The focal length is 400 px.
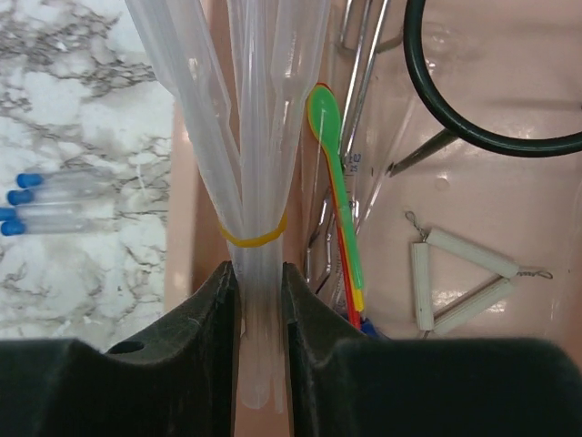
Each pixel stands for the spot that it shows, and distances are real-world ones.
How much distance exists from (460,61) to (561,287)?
0.147 meters

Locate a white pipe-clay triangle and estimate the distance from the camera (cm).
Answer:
[460, 282], 25.3 cm

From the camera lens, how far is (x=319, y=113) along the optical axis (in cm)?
23.2

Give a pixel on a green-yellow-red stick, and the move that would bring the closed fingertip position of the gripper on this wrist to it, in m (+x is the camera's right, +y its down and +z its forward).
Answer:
[337, 182], offset (0.038, -0.040, 0.081)

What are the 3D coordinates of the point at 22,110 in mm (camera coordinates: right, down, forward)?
(-221, -89, 314)

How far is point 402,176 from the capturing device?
253 mm

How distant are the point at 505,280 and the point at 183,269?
0.657 feet

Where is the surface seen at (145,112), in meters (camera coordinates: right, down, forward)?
(-0.109, -0.079, 0.289)

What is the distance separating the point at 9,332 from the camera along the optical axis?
35.0 centimetres

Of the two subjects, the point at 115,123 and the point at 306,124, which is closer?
the point at 306,124

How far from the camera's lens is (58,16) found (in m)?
0.295

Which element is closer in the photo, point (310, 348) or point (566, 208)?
point (310, 348)

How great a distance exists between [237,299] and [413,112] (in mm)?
176

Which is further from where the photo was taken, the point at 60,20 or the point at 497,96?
the point at 60,20

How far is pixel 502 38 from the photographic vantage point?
0.231 metres

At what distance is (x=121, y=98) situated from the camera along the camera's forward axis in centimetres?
29.2

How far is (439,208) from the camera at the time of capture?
0.820ft

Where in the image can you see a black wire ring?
[433,100]

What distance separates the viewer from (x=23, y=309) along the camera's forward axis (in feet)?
1.124
